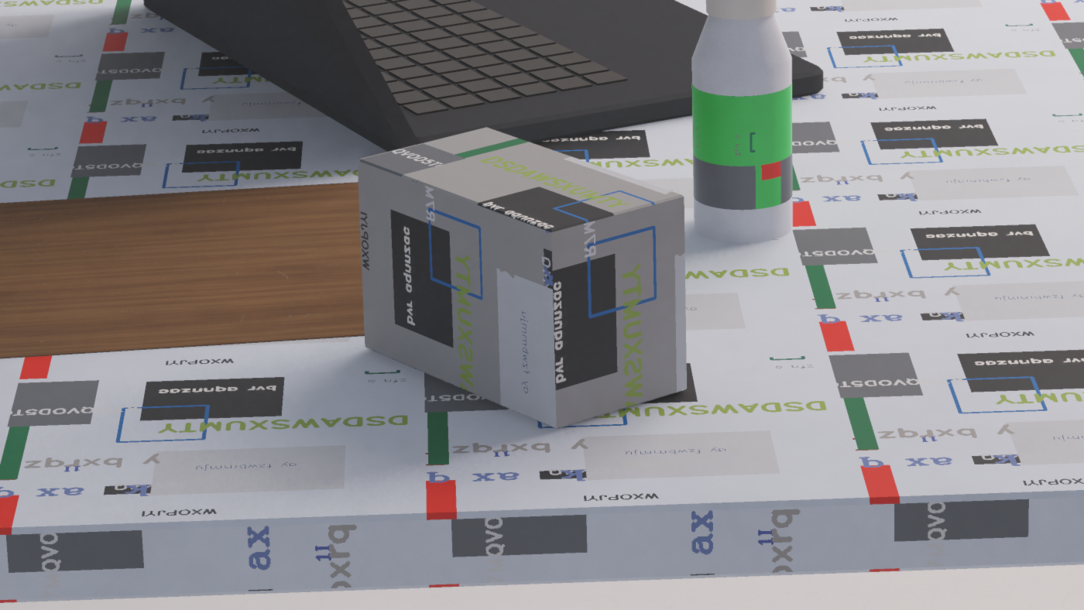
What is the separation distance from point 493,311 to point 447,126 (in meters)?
0.339

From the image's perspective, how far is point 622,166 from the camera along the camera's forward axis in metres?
1.881

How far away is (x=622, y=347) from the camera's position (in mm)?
1574

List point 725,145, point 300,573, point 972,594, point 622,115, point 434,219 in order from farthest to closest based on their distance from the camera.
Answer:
point 972,594 > point 622,115 > point 725,145 > point 434,219 > point 300,573

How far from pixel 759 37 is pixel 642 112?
7.76 inches

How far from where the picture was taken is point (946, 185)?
1.842 metres

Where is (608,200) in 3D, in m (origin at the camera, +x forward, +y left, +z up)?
(1.569, -0.025, 0.040)

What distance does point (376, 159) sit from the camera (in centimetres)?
162.7

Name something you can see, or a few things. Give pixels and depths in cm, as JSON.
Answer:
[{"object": "box", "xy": [524, 275], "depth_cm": 155.7}]

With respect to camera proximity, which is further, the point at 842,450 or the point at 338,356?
the point at 338,356

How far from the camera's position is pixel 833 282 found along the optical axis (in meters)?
1.719

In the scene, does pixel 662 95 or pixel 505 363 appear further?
pixel 662 95

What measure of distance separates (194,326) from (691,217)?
0.245 metres

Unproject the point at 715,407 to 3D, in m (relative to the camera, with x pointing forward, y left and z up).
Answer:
(1.584, -0.067, -0.039)

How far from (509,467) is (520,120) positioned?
0.410m

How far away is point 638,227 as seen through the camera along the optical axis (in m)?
1.564

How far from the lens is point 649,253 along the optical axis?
1571 mm

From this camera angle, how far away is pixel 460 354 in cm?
160.3
